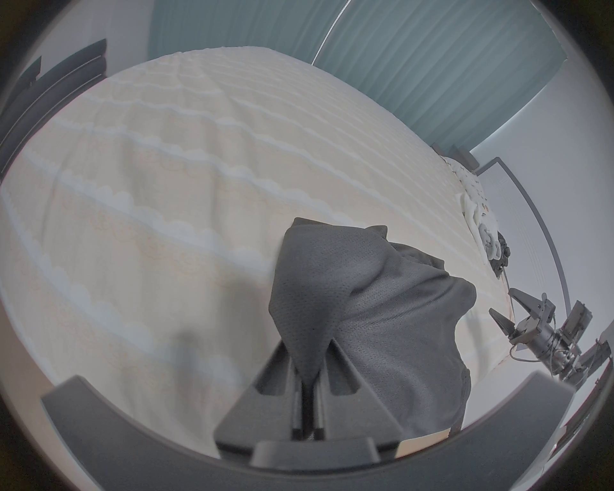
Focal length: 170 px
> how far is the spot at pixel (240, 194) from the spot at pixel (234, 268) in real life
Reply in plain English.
Just about 6.6 cm.
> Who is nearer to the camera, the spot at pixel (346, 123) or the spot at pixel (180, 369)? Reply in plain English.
The spot at pixel (180, 369), I think.
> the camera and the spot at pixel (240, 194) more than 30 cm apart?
No.
